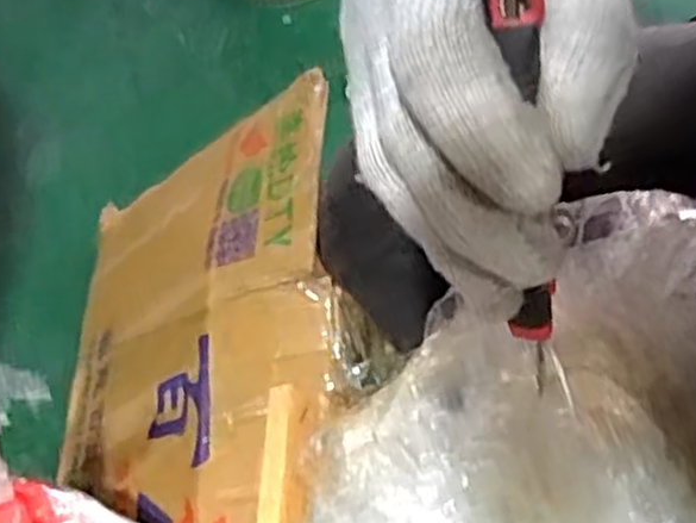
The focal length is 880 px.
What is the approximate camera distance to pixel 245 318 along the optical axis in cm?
53.8

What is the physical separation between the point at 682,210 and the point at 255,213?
27.6cm

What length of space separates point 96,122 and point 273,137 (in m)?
0.417

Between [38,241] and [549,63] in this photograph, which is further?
[38,241]

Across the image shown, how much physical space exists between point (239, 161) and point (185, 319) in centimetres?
11.5

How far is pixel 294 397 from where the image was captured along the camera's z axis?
18.76 inches

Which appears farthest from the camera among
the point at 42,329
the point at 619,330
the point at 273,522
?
the point at 42,329

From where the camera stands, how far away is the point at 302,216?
0.528 metres

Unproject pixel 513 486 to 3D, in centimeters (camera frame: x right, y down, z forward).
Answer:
(5.7, 7.8, 31.6)

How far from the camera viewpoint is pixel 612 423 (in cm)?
31.2

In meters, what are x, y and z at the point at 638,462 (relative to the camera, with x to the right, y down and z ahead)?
(0.097, 0.066, 0.303)

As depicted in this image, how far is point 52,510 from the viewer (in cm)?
49.3

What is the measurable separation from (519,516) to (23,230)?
68.4 centimetres

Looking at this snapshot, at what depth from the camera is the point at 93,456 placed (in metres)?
0.624

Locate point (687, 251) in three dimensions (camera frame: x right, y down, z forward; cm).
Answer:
(13.3, -0.4, 34.9)

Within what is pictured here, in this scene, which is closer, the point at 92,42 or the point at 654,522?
the point at 654,522

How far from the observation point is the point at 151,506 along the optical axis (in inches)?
21.58

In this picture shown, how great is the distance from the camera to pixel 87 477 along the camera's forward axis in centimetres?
62.4

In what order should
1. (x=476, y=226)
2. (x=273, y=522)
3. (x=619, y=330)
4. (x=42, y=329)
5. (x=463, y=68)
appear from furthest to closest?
(x=42, y=329) > (x=273, y=522) > (x=619, y=330) > (x=476, y=226) > (x=463, y=68)

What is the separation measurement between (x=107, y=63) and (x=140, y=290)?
41.8cm

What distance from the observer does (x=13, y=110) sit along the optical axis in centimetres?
93.4

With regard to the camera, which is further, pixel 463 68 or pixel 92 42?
pixel 92 42
